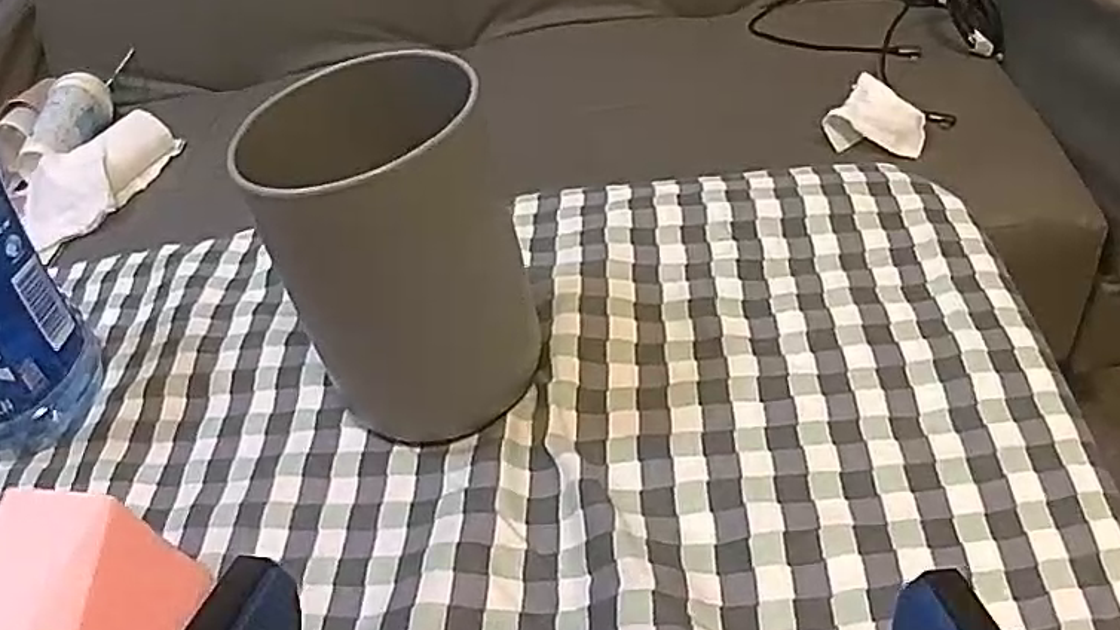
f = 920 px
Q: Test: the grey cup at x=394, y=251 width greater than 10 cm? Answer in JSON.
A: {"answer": false}
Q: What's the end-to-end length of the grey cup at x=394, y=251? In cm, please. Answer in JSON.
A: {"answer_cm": 11.8}
